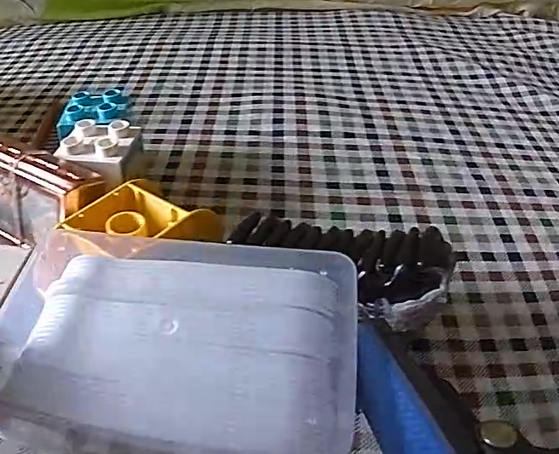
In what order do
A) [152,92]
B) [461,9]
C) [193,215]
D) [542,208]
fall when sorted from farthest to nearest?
[461,9]
[152,92]
[542,208]
[193,215]

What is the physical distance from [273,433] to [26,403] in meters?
0.050

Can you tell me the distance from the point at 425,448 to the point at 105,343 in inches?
2.69

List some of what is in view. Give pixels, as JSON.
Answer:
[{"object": "clear plastic box", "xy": [185, 361]}]

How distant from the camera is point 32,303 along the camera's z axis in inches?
4.39

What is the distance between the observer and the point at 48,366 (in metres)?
0.100

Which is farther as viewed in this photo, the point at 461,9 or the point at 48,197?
the point at 461,9

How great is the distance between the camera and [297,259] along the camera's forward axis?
12.4cm

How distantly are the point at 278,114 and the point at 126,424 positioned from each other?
0.796ft

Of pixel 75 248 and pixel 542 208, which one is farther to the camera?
pixel 542 208

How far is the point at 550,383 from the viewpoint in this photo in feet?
0.544

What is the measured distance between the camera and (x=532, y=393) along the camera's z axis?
0.162 meters

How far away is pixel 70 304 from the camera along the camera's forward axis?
0.112 meters

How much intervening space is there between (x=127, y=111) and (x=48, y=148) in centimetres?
6.4

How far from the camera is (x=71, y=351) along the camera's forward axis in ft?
0.340

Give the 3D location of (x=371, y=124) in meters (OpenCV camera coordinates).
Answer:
(0.056, -0.059, 0.305)

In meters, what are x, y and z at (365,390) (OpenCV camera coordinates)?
(0.019, 0.035, 0.109)

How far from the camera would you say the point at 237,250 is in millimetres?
126
